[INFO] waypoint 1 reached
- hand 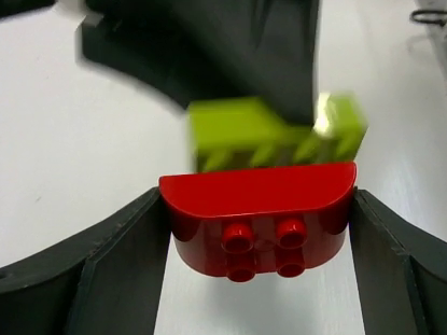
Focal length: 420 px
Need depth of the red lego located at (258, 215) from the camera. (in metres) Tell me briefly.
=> 0.123 m or so.
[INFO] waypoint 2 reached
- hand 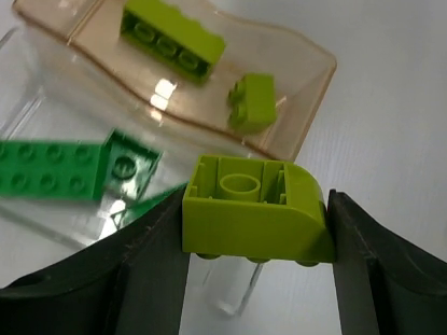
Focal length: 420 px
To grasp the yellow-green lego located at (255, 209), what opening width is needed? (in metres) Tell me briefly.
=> Approximately 0.044 m.
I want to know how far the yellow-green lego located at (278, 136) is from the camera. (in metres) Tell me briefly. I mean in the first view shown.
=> Estimated at 0.148 m.
